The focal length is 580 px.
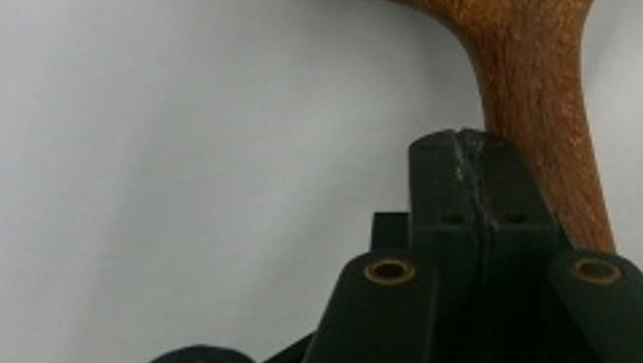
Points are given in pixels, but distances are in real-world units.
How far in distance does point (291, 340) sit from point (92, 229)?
4.7 centimetres

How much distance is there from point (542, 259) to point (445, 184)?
0.020m

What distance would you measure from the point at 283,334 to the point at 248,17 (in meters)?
0.067

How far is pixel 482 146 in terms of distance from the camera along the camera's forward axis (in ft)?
0.310

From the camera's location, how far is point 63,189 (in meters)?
0.128

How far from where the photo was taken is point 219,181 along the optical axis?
0.412 feet

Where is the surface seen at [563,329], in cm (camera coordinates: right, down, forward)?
(2.9, 1.8, 6.7)

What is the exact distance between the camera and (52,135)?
12.7 centimetres

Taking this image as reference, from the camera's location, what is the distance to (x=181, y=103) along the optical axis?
0.125 metres

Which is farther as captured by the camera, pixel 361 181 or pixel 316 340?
pixel 361 181

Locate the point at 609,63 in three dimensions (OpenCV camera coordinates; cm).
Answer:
(6.1, -2.5, 11.7)

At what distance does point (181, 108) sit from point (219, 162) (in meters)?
0.013

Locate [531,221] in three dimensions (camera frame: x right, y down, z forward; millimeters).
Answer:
(29, 6, 76)

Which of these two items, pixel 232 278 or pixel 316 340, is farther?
pixel 232 278

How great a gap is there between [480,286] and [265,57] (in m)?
0.068

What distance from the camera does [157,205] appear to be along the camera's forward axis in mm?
127

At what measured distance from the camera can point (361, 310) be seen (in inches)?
2.71

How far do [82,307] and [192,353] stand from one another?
0.072 m

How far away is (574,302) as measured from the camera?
0.217 ft

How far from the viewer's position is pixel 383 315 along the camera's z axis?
68mm
